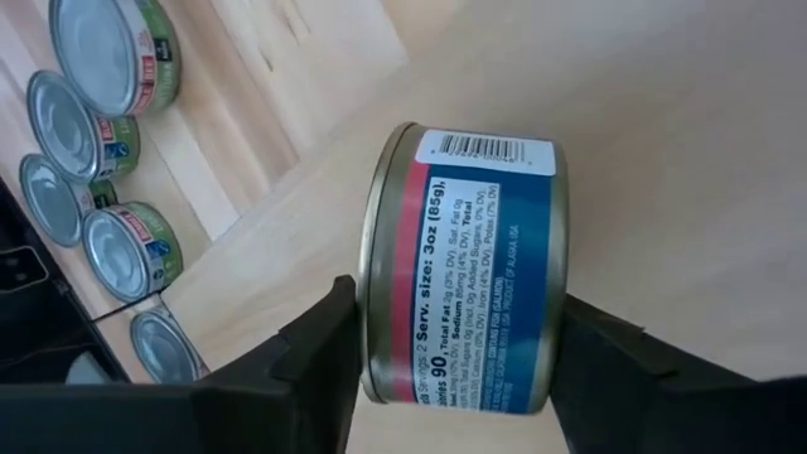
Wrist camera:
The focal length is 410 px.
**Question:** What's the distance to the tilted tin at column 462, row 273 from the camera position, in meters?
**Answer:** 0.083

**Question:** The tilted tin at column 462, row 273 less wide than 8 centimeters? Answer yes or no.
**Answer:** yes

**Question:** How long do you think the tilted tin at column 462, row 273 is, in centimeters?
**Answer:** 6.6

